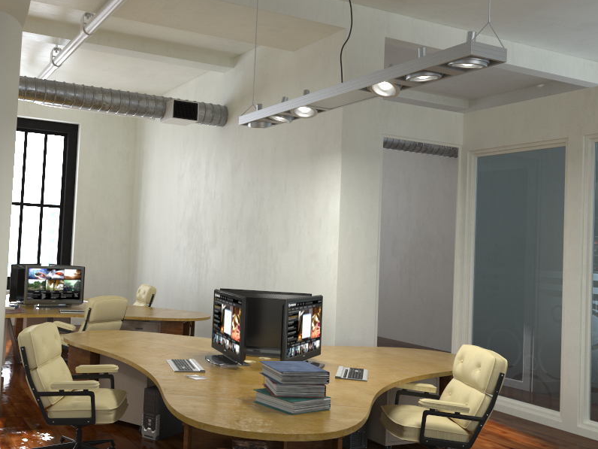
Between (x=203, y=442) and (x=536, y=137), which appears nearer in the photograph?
(x=203, y=442)

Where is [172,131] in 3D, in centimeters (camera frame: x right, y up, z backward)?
(-224, 166, -1162)

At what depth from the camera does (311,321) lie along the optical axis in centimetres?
553

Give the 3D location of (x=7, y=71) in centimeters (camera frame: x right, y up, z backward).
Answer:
(-266, 140, -577)

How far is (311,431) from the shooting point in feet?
11.4

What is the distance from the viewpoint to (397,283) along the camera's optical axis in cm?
1359

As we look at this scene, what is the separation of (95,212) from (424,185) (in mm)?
6392

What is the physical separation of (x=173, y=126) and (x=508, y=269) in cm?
623

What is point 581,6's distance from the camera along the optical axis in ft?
25.3

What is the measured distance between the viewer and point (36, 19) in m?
8.07

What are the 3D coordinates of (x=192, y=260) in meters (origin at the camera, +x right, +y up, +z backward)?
(-1.70, -0.58, -10.58)

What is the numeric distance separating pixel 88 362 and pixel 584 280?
16.0ft

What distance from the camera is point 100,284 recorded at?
1283cm

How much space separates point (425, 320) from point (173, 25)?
7.77 m

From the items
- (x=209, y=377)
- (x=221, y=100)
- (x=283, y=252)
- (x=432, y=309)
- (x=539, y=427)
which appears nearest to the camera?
(x=209, y=377)

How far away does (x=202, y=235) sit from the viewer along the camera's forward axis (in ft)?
33.9

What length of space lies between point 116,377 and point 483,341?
4372 millimetres

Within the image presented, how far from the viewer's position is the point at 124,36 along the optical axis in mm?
8730

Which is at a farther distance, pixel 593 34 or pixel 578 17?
pixel 593 34

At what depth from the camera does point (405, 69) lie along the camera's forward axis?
466 centimetres

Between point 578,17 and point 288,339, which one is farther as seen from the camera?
point 578,17

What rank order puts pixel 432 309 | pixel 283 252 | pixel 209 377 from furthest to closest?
1. pixel 432 309
2. pixel 283 252
3. pixel 209 377

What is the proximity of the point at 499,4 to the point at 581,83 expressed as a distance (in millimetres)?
2825
